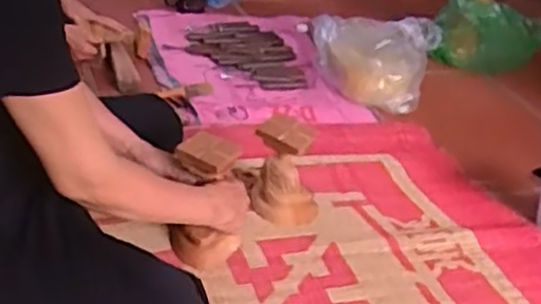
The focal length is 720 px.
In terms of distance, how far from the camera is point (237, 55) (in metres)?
1.78

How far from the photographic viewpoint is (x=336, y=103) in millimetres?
1658

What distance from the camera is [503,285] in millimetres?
1223

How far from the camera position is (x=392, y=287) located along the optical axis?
46.62 inches

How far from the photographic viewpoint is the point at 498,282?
1.23 meters

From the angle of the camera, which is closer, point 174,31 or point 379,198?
point 379,198

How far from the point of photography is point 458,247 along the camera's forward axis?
1.28 m

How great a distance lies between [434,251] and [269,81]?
59.4 centimetres

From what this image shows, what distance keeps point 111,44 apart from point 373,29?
598 mm

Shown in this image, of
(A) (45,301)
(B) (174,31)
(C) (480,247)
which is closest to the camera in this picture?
(A) (45,301)

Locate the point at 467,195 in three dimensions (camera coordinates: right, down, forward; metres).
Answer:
(0.361, 0.080, 1.427)

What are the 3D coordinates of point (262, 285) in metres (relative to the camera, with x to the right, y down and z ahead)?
(-0.016, 0.201, 1.104)

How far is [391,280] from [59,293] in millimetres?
552

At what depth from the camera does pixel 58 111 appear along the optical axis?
776 millimetres

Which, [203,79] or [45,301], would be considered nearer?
[45,301]

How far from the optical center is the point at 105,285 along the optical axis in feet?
2.93

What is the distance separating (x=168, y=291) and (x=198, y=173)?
0.736ft

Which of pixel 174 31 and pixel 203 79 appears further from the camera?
pixel 174 31

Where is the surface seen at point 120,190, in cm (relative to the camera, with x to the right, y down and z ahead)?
(-18.2, 4.7, 85.8)

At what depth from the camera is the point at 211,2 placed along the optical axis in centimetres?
204.8

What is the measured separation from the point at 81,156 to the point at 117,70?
2.650 ft

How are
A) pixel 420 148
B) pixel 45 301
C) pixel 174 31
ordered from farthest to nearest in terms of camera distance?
pixel 174 31 → pixel 420 148 → pixel 45 301

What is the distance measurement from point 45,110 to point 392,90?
41.61 inches
